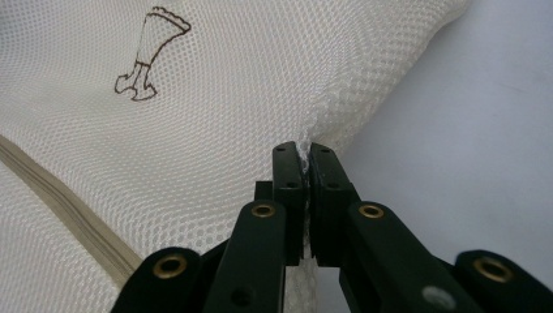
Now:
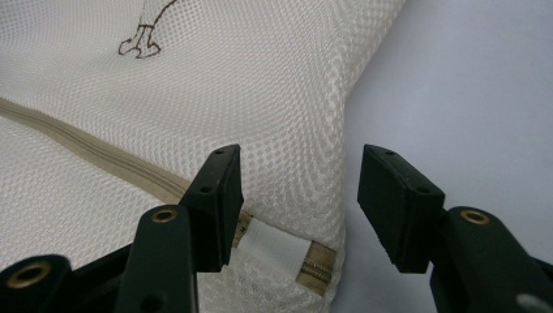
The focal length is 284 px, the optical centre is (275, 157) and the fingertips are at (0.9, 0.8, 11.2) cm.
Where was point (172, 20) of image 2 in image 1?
[169, 60]
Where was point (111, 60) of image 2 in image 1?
[105, 98]
